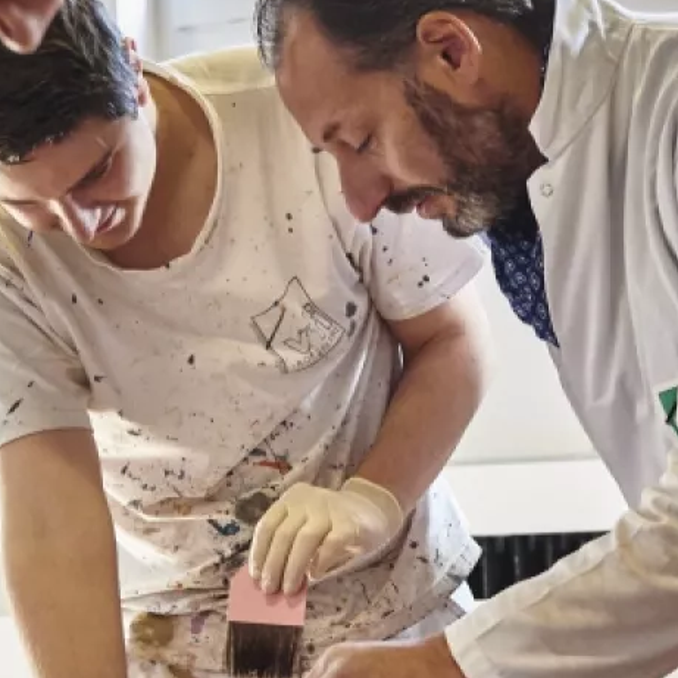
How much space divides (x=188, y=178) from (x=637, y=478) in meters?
0.50

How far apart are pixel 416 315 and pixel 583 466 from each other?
541 millimetres

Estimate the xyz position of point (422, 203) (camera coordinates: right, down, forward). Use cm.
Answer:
(8, -12, 140)

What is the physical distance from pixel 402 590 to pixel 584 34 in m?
0.53

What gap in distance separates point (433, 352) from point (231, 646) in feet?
1.13

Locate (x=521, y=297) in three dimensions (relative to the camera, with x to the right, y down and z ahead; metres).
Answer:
(0.18, -0.04, 1.55)

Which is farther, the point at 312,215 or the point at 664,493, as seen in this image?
the point at 312,215

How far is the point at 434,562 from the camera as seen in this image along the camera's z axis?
4.79 ft

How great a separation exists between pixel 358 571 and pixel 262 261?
0.99 ft

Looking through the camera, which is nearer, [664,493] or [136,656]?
[664,493]

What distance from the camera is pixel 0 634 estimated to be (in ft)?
6.51

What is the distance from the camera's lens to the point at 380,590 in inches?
56.1

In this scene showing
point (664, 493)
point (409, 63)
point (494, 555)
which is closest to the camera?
point (664, 493)

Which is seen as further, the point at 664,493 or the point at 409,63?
the point at 409,63

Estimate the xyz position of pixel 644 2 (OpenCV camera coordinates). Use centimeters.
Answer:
(41, -46, 211)

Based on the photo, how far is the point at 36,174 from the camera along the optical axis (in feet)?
4.16

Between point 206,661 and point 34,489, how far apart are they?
0.22 meters

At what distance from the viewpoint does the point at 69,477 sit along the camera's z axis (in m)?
1.41

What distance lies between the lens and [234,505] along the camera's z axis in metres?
1.43

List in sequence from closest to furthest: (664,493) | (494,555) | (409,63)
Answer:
(664,493), (409,63), (494,555)

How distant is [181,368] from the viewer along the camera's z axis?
4.65 ft

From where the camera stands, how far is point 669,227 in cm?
120

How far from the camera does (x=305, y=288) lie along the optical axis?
1.42 meters
